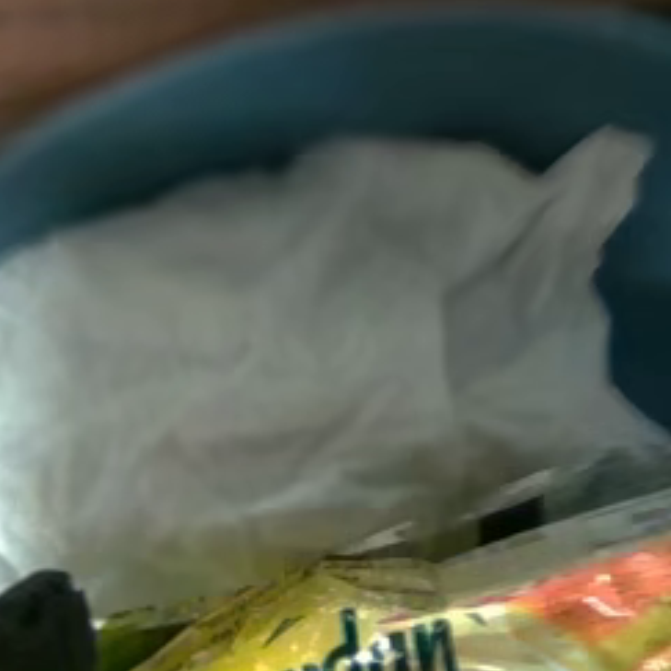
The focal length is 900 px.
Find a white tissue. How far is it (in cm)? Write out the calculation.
Location: (266, 365)
Edge pixels: (69, 230), (197, 592)
Size in the image = √((197 - 69)² + (592 - 230)²) = 384 px
True size ≈ 5.1 cm
Depth = focal length × true size / size in the image = 900 × 5.1 / 384 = 12.0 cm
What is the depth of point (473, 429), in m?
0.122
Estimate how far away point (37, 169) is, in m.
0.117
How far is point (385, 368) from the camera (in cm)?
12.0
